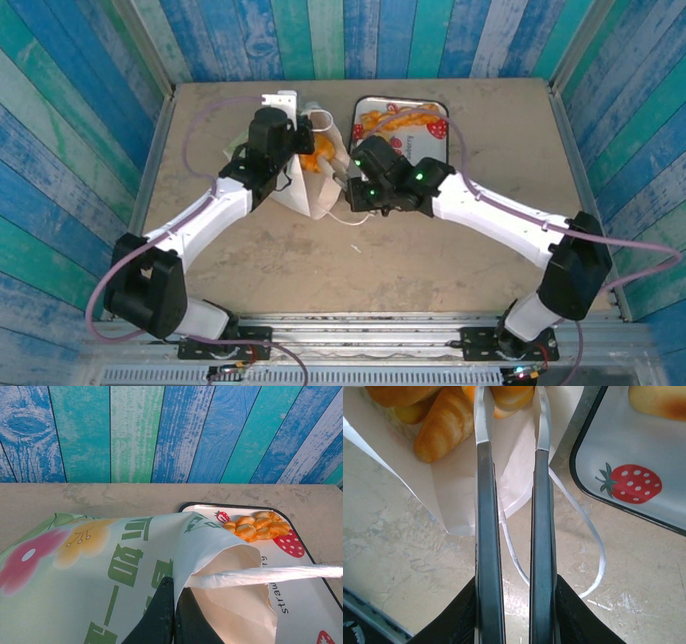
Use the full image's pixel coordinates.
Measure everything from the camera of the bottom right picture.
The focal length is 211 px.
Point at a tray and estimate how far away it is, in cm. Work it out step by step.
Position in the image: (664, 440)
Endpoints: (621, 509), (660, 417)
Apparent size = √((660 − 621)² + (509 − 417)²) = 100 px
Actual size ≈ 10.8 cm
Depth = focal length × actual size / apparent size = 211 × 10.8 / 100 = 22.8 cm
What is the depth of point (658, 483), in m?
0.218
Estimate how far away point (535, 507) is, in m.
0.085
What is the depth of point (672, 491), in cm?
21.3
